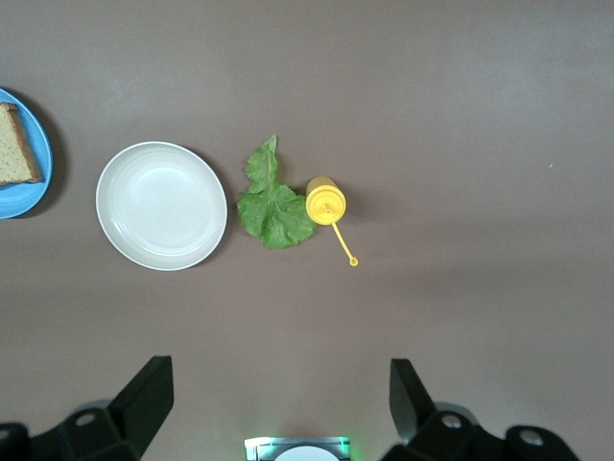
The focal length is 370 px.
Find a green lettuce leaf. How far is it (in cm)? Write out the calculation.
Position in the image: (273, 216)
Edges: (248, 158), (290, 245)
Span in pixels = √((290 − 248)² + (245 − 158)²) = 97 px
Physical span ≈ 14.6 cm
Distance from the camera = focal length × physical span / span in pixels = 370 × 14.6 / 97 = 55.7 cm
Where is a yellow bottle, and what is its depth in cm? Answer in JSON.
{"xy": [324, 204], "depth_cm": 43.3}
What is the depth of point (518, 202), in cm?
57.7
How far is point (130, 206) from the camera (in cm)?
57.8
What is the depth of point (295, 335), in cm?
63.6
